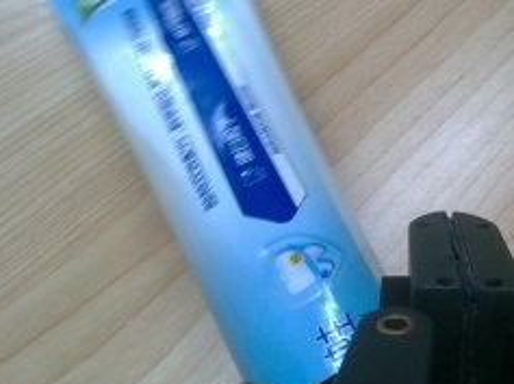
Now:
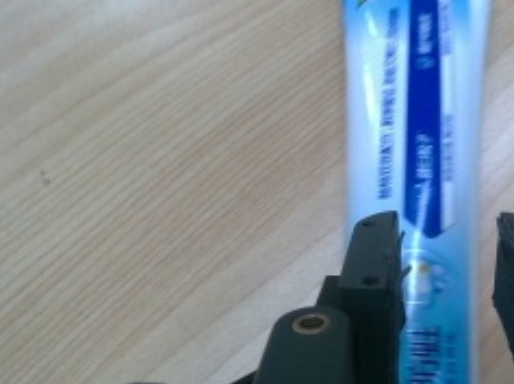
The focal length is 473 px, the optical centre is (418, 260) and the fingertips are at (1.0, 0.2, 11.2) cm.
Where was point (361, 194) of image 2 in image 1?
[183, 214]
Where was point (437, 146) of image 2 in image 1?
[245, 123]
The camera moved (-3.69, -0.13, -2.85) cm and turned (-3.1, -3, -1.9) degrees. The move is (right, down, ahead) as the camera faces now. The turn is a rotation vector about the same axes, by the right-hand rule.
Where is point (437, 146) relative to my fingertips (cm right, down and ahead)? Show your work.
In image 1: (245, 123)
Lens distortion: small
Without the rotation = (245, 123) rotated by (3.1, 3, 1.9) degrees = (275, 92)
Disparity in x = 275 - 437 = -162 px
Pixels from centre = 275 - 418 = -143 px
Depth = (focal length * move right - pixels from centre * move ahead) / disparity = (473 * (-3.69) - (-143) * (-2.85)) / (-162) = (-1745.37 - 407.55) / (-162) = -2152.92 / (-162) = 13.3 cm
Right of the camera = (x - centre x) * depth / focal length = (437 - 418) * 13.3 / 473 = 0.5 cm
Down from the camera = (y - centre y) * depth / focal length = (146 - 260) * 13.3 / 473 = -3.2 cm
Offset = (right, down, depth) - fingertips = (0.5, -3.2, 13.3) - (1.0, 0.2, 11.2) = (-0.5, -3.4, 2.1) cm
Between the fingers? no
